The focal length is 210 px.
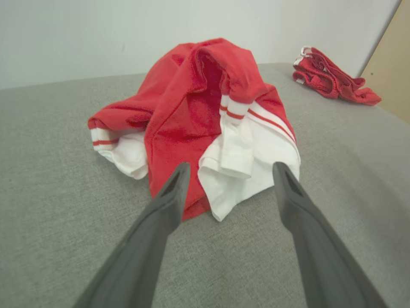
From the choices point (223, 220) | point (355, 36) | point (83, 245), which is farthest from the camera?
point (355, 36)

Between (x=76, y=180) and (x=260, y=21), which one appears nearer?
(x=76, y=180)

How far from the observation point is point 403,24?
0.972 metres

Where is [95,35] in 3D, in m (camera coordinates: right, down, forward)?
(-0.231, -0.250, 0.464)

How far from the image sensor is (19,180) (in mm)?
181

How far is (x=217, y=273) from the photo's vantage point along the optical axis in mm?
146

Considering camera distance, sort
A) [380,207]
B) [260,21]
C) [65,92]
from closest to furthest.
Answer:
[380,207] → [65,92] → [260,21]

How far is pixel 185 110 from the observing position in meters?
0.175

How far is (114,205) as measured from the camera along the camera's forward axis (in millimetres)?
173

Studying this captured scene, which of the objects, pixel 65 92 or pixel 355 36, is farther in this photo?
pixel 355 36

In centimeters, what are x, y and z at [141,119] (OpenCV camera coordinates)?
(-5.5, -3.0, 18.9)

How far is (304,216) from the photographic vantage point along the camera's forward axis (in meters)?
0.071

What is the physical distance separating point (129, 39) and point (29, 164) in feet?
1.342

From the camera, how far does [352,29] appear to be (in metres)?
0.879

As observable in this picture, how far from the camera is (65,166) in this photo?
0.645ft

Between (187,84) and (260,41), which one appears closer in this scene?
(187,84)

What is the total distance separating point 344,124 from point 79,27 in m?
0.543

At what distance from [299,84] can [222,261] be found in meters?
0.409

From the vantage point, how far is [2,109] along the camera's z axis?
25.5cm

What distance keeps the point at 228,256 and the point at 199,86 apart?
0.139 meters

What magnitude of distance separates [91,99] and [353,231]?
345mm

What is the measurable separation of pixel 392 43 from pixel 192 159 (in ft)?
4.932

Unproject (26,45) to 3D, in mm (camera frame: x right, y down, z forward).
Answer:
(-338, -206, 416)
